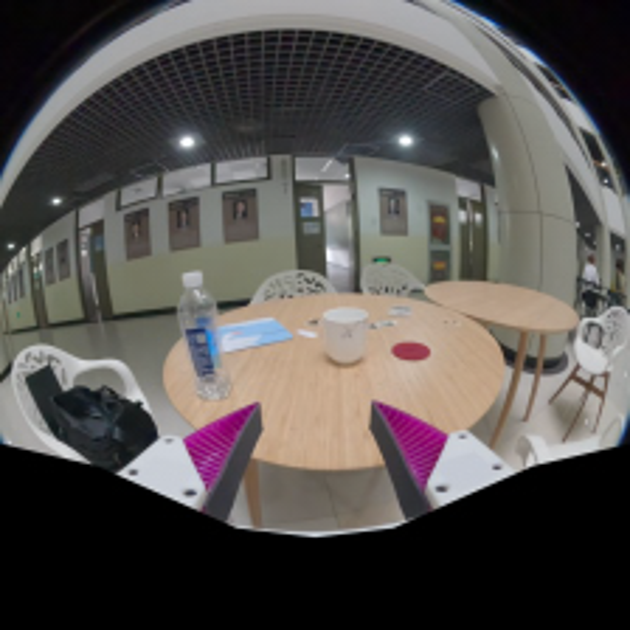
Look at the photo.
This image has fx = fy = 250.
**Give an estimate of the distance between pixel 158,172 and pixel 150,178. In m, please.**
0.327m

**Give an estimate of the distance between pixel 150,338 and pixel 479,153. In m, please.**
5.862m

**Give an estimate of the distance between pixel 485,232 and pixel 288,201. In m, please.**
4.918m

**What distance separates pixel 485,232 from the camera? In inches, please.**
193.5in

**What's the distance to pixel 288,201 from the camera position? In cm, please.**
388.3cm

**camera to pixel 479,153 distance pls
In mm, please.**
2663mm

